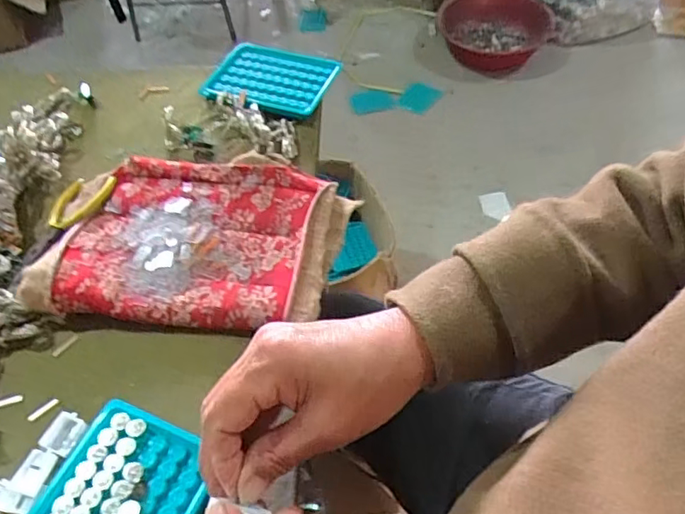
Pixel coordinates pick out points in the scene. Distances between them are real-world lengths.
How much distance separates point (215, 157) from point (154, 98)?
0.129 metres

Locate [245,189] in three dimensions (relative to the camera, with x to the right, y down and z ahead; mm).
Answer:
(-87, -60, 497)

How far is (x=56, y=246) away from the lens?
45.2 cm

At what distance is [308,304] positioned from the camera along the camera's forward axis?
1.393 feet

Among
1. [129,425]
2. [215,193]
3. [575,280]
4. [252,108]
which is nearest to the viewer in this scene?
[575,280]

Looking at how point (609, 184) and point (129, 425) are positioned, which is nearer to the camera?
point (609, 184)

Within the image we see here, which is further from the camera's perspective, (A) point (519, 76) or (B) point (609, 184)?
(A) point (519, 76)

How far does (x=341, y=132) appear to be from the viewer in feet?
4.766

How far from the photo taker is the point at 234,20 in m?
1.822

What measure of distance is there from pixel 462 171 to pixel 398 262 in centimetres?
37.1

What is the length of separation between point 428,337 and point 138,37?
183.4 centimetres

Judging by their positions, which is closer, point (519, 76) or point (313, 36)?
point (519, 76)

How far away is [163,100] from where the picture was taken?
0.604 metres

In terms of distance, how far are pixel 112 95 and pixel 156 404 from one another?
363 mm

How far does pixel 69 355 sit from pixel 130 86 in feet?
1.059

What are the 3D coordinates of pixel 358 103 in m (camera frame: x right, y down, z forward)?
(0.046, -0.446, 1.619)

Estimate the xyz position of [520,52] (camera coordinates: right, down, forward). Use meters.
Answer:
(0.528, -0.606, 1.656)

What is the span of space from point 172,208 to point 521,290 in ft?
1.034

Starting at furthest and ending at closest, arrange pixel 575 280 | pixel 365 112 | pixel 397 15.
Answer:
pixel 397 15
pixel 365 112
pixel 575 280

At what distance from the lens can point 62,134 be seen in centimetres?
56.6

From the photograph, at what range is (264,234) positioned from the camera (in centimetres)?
46.9

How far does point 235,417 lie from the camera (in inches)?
10.37

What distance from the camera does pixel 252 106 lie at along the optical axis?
1.846ft
